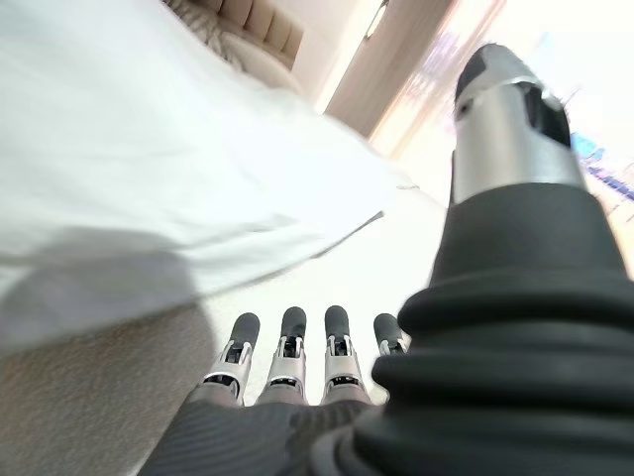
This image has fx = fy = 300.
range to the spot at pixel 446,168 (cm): 300.8
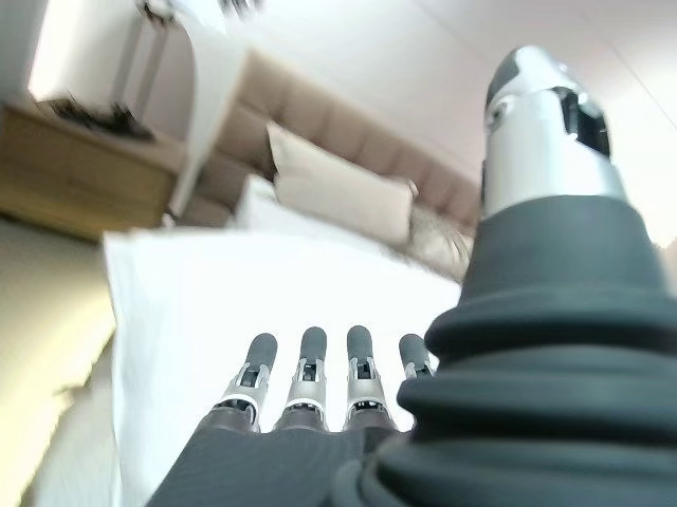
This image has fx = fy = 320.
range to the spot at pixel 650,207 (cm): 227.7
